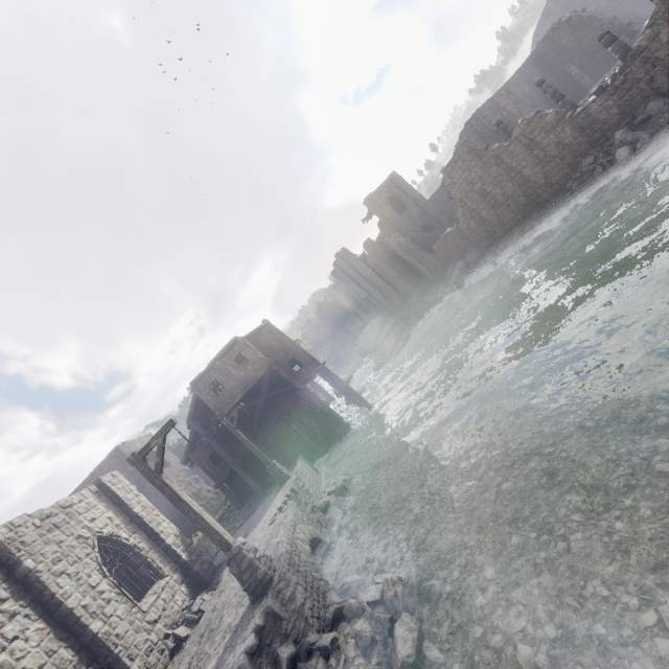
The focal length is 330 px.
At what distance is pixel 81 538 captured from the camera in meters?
12.1

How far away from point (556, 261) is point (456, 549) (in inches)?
562

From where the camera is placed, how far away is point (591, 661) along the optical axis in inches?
153

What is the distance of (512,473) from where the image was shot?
24.2 ft

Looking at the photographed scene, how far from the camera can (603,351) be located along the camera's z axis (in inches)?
321

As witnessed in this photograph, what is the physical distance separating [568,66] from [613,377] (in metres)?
36.8

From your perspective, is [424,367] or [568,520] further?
[424,367]

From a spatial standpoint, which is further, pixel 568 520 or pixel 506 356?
pixel 506 356

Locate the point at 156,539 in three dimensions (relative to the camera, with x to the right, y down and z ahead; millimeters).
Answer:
(-7722, 8899, 14492)

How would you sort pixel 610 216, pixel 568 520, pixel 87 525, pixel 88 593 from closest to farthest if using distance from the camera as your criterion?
pixel 568 520
pixel 88 593
pixel 87 525
pixel 610 216

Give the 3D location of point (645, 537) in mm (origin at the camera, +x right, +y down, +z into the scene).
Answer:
(4125, 2697, 4438)

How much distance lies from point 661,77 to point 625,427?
1776cm

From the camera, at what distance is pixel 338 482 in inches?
568

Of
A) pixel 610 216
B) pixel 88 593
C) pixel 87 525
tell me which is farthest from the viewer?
pixel 610 216

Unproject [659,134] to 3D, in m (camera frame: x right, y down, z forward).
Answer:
(14.00, -8.64, 14.43)

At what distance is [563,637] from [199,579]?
15.0m

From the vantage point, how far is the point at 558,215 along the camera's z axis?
1933 centimetres

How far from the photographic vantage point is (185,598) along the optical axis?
1334cm

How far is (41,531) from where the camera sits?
10.8m

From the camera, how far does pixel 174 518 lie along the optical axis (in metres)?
29.8

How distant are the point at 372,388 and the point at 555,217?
1769 centimetres

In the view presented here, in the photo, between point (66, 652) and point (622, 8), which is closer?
point (66, 652)

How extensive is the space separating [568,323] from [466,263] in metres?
20.5
